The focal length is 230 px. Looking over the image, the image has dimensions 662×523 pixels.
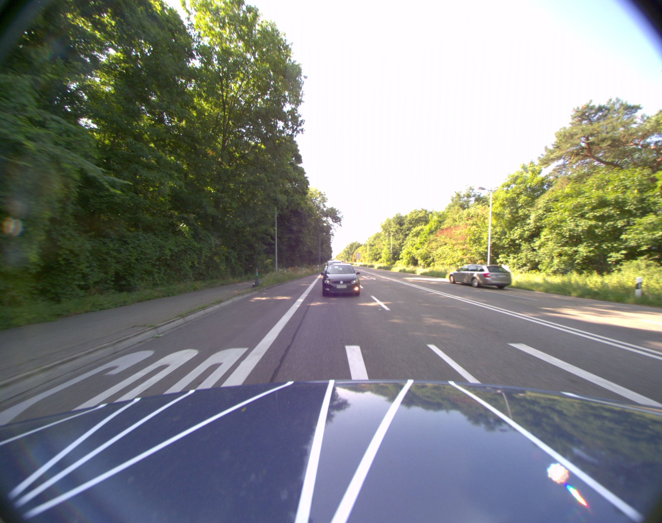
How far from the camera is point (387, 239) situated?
7041 cm

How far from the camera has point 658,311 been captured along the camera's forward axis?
26.5ft

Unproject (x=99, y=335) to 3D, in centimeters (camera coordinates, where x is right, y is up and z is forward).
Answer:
(-520, -159, 520)

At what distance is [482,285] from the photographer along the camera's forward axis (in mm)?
13462

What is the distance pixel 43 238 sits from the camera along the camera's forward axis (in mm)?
6789

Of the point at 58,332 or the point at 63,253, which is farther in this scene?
the point at 63,253

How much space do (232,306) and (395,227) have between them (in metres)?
55.0

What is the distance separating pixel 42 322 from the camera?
5.83 metres

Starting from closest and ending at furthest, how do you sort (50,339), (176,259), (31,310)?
(50,339) < (31,310) < (176,259)

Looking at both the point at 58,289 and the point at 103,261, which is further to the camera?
the point at 103,261

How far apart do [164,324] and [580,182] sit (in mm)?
28572

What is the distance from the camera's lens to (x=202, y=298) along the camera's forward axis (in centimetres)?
1037

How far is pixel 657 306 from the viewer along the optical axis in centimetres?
827

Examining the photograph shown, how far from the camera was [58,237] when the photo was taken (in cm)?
718

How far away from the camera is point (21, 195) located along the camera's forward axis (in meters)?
5.54

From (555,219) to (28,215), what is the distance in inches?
1047

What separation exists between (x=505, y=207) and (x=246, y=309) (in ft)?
87.2

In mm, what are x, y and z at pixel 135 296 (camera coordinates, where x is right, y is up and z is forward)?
(-8145, -1331, 9614)

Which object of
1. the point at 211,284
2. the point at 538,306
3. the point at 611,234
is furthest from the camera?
the point at 611,234

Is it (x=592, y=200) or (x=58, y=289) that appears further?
(x=592, y=200)

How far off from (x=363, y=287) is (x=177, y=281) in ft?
34.3

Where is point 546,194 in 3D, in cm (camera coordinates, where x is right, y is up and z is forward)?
(1935, 622, 2099)

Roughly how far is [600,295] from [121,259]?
2009 centimetres
